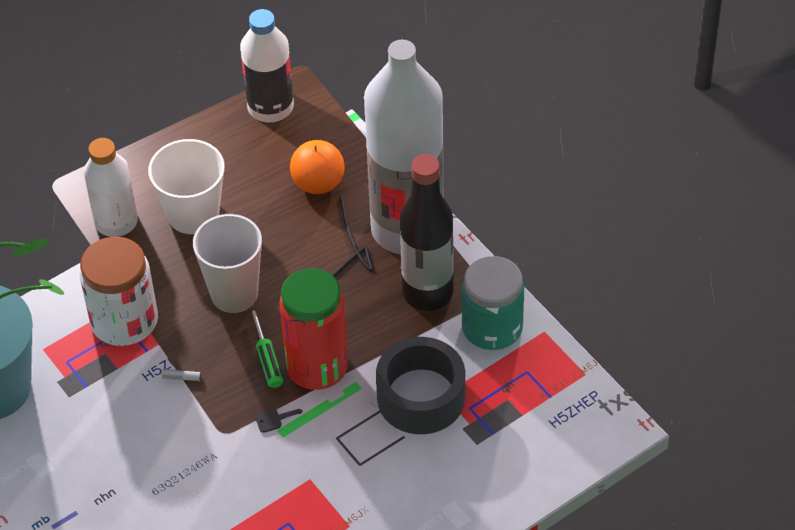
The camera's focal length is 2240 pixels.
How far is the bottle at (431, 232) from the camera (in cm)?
254.2
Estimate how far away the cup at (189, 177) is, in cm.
269.3
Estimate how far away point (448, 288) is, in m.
2.601
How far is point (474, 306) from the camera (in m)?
2.521
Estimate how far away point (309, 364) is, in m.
2.505
